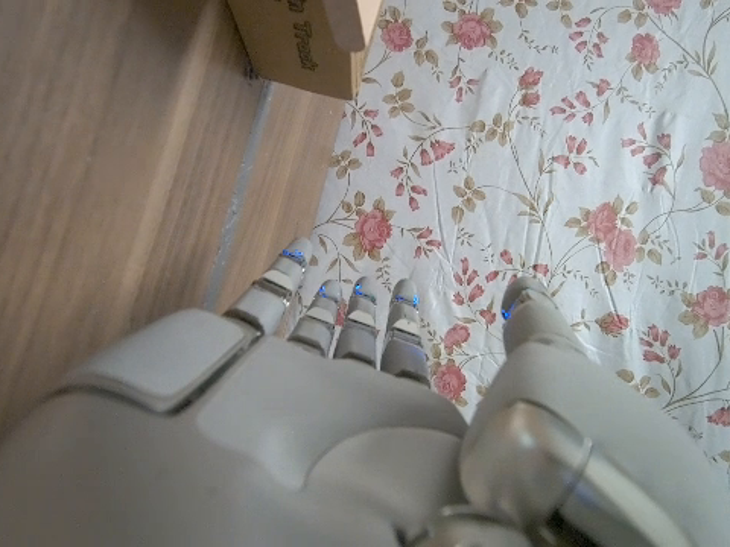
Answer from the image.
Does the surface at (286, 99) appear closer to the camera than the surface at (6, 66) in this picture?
no
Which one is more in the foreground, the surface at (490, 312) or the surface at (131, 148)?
The surface at (131, 148), by the look of it.
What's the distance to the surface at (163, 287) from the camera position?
Estimated at 0.181 meters.
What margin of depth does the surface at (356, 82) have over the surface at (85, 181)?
Looks like 0.088 meters.
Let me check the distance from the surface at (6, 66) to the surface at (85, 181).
Straight line: 0.036 meters.
